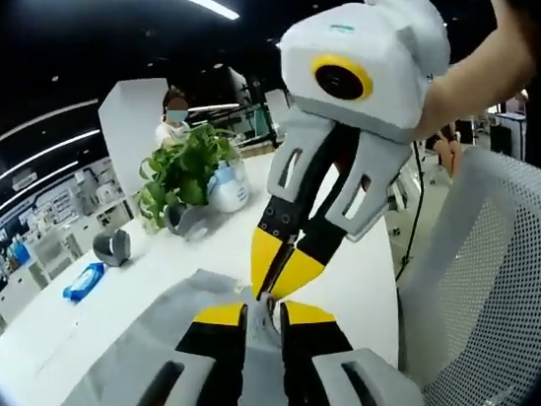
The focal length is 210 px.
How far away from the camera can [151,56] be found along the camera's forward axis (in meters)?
2.294

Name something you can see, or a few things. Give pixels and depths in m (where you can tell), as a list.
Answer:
- blue packet (84, 281)
- white mesh chair (516, 293)
- grey cup (111, 248)
- white table (358, 263): 0.293 m
- grey towel (130, 352): 0.204 m
- potted plant (185, 169): 0.554 m

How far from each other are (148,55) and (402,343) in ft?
12.531

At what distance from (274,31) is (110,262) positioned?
390.3 centimetres

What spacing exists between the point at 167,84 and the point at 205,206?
3817 millimetres

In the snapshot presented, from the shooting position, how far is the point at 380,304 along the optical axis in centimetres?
21.1

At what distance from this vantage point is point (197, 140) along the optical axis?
24.04 inches

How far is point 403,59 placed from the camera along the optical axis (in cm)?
5.3

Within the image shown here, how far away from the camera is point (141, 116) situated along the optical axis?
270.3 centimetres

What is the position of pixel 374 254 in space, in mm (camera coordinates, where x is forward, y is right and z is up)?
(298, 168, -82)

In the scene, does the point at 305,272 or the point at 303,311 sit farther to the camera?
the point at 305,272

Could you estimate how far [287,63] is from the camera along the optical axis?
7.9 centimetres

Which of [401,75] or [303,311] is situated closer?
[401,75]

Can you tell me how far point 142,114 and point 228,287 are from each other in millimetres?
3504

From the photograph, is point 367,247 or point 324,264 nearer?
point 324,264

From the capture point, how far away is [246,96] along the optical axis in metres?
1.793

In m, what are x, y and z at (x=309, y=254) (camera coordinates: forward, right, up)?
(0.115, 0.022, -0.029)

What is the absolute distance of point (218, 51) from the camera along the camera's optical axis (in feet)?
9.661
